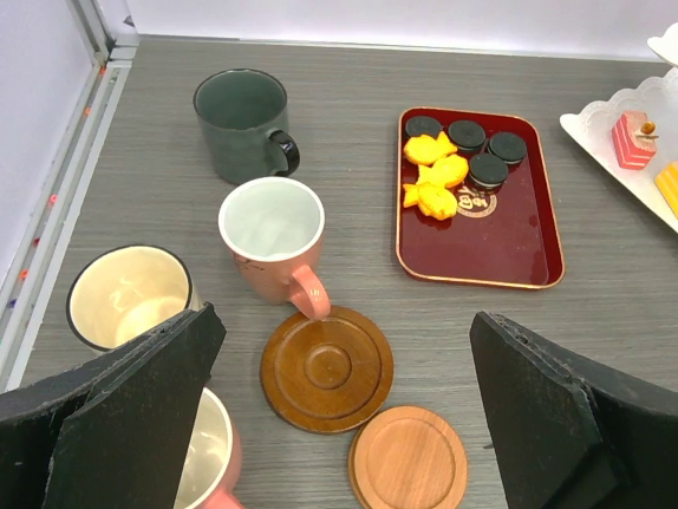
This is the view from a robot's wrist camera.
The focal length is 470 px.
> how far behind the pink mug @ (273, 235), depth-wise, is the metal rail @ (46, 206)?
0.097 m
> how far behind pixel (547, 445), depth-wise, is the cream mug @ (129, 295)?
0.293 m
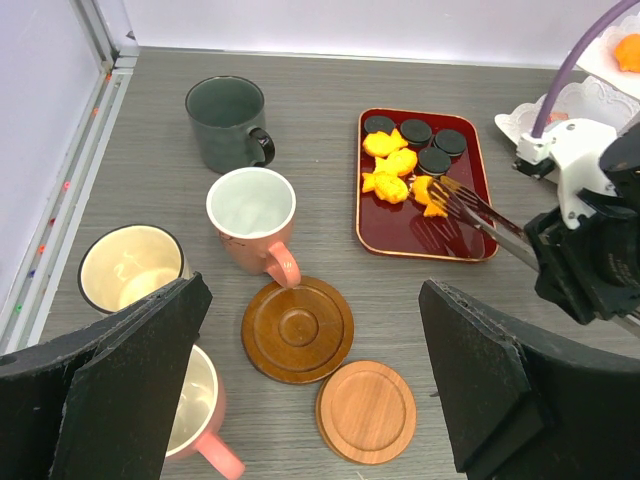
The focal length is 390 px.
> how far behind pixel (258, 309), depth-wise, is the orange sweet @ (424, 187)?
0.094 m
